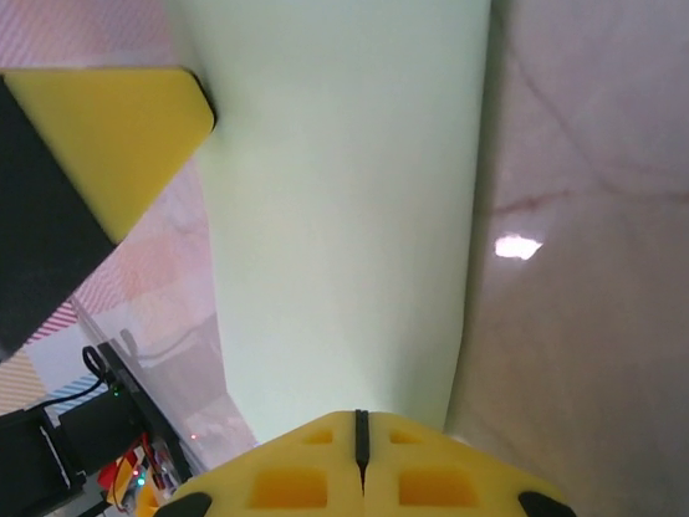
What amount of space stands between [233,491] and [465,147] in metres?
0.06

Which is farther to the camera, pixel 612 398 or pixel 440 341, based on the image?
pixel 440 341

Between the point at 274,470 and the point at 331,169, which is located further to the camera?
the point at 331,169

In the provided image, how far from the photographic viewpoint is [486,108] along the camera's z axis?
61mm

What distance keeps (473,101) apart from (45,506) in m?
0.47

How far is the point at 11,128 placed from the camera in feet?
0.28

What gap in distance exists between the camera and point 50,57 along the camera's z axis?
0.23 metres

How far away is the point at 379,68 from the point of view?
0.237ft

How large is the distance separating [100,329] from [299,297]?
48.4cm

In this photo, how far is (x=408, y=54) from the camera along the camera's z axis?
67mm

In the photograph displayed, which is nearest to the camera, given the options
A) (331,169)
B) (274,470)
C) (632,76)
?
(632,76)

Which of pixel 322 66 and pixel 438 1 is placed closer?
pixel 438 1

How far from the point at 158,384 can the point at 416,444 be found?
0.33 meters

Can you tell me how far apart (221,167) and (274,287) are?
0.04 m

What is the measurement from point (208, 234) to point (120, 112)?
63 mm

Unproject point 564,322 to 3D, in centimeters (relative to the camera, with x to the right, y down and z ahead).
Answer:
(2.9, 0.9, 6.5)

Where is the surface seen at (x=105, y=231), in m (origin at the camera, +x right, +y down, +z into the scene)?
(-0.048, -0.005, 0.099)

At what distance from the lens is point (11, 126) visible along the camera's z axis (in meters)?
0.09

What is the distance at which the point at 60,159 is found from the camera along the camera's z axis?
9.0 cm

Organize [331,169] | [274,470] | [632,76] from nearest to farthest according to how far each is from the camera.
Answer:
1. [632,76]
2. [274,470]
3. [331,169]

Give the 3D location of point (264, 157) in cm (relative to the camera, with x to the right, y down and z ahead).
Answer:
(-1.8, -2.3, 11.0)

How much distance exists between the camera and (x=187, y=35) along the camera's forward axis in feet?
0.38

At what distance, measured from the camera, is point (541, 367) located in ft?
0.23
